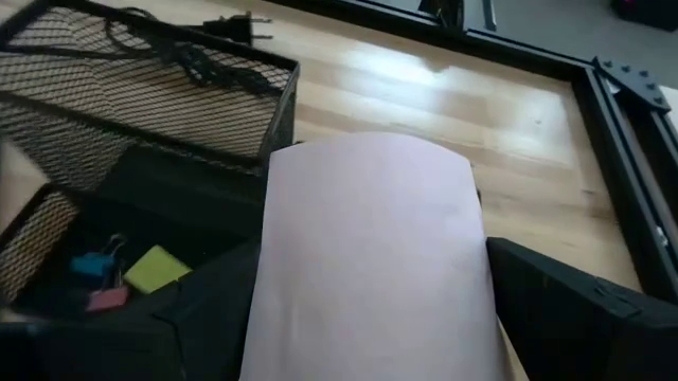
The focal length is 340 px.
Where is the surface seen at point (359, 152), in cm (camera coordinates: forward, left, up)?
(9.5, -0.4, 1.1)

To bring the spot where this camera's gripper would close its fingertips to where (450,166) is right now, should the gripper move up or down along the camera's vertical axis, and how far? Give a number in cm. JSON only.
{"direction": "up", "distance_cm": 2.6}

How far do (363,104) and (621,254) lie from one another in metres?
0.232

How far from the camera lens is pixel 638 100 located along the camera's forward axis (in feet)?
1.129

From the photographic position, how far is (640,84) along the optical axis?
35.3 centimetres

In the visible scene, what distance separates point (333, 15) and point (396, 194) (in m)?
0.324

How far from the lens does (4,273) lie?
0.171 m

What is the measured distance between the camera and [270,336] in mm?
81

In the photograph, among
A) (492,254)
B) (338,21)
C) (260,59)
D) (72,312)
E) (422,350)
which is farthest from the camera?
(338,21)

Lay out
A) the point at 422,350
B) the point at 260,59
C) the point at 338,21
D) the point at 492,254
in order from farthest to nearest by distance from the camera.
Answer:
the point at 338,21, the point at 260,59, the point at 492,254, the point at 422,350

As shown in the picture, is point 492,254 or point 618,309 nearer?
point 618,309

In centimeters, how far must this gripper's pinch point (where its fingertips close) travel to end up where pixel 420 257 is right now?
2.5

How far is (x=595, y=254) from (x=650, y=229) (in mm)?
47

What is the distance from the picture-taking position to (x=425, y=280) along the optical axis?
0.275 feet

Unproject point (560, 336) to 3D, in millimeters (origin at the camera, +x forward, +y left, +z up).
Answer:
(72, -45, -30)

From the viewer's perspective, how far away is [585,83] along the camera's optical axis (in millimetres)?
356

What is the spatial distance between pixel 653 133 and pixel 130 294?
447 mm

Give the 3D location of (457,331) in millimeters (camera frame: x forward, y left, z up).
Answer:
(82, -26, -33)

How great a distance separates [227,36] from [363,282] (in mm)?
275

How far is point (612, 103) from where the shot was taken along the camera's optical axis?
33.5 cm

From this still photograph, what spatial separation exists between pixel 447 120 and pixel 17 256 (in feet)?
0.999

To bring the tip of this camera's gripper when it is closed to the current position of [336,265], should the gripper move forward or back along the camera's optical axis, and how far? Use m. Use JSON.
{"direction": "back", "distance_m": 0.026}

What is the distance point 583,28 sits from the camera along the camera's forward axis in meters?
2.273

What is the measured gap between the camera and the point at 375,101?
11.75 inches

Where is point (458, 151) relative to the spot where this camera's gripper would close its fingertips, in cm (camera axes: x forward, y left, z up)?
(17.6, -8.2, 5.2)

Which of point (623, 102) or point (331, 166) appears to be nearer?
point (331, 166)
